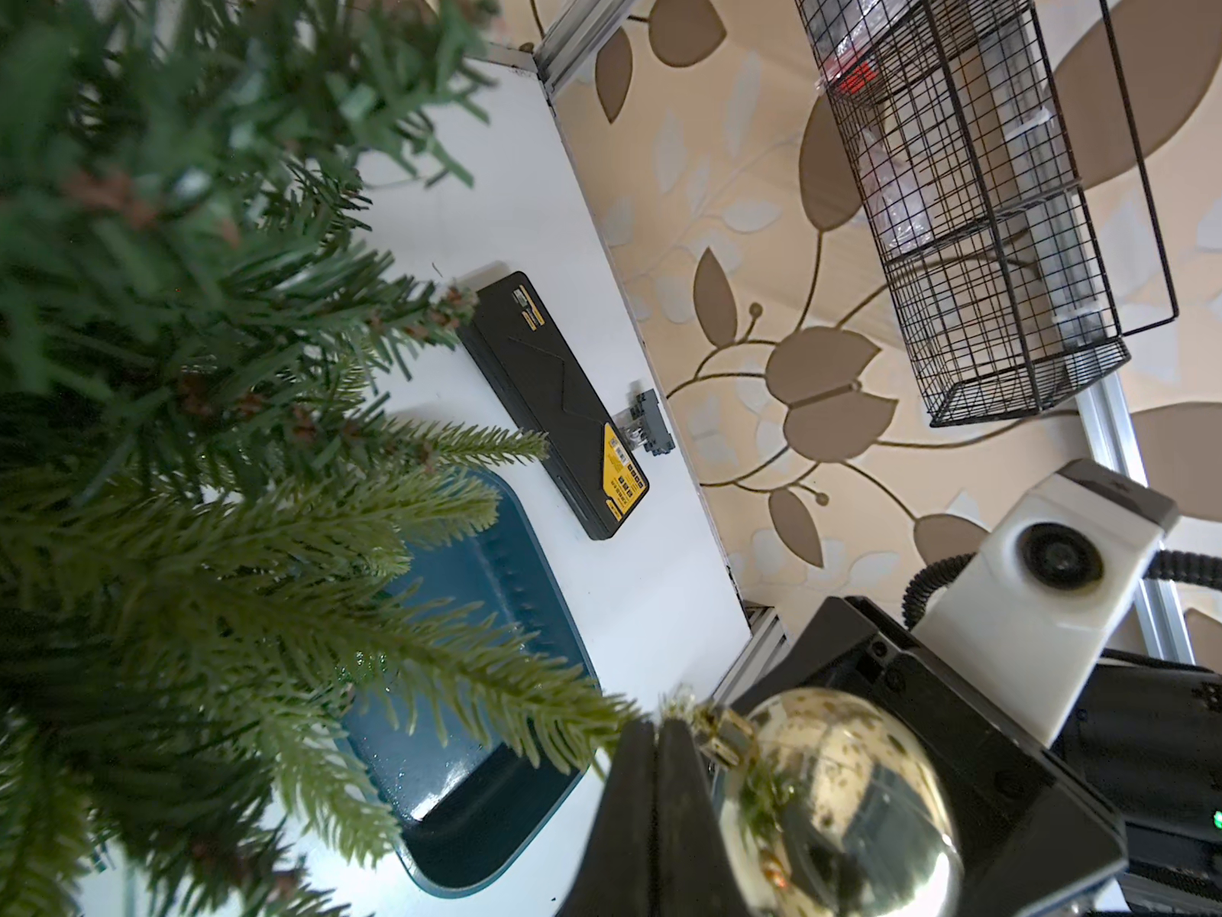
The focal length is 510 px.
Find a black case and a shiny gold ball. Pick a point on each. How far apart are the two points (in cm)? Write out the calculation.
Black case: pixel (514, 341), depth ≈ 47.0 cm
Shiny gold ball: pixel (835, 813), depth ≈ 11.4 cm
Difference in the image plane ≈ 24.4 cm
Depth difference = 47.0 - 11.4 = 35.6 cm
Total distance = sqrt(difference in the image plane^2 + depth difference^2) = sqrt(24.4^2 + 35.6^2) = 43.2 cm
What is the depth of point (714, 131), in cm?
56.6
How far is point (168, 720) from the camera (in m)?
0.093
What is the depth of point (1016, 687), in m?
0.178
